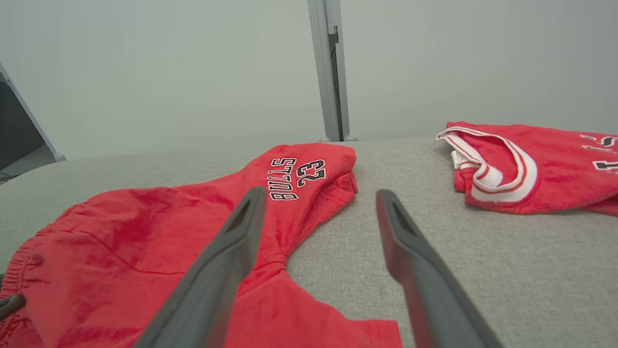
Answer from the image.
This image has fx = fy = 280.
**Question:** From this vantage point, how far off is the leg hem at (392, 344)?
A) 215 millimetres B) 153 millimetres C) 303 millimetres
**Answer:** B

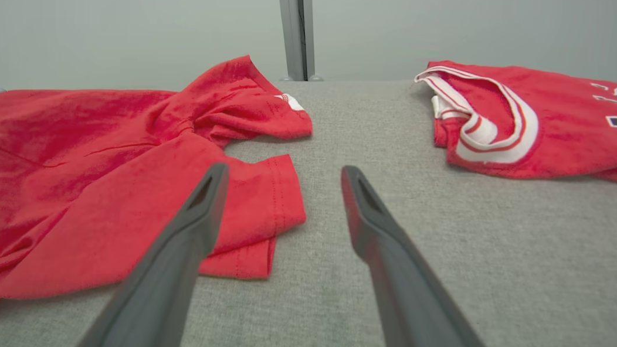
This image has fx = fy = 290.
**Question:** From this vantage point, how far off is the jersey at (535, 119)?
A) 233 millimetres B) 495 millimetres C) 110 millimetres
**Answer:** A

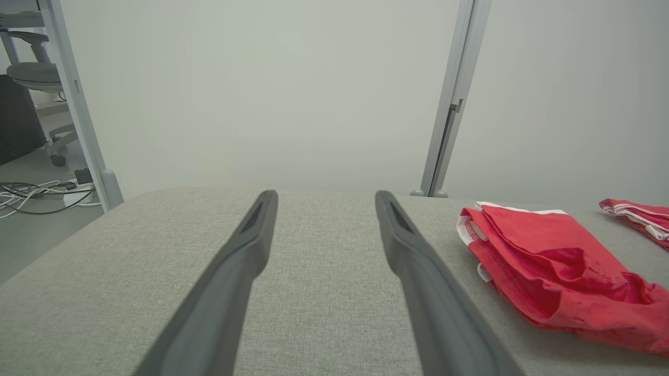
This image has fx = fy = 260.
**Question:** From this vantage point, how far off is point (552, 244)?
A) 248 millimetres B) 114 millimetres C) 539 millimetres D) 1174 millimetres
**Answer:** A

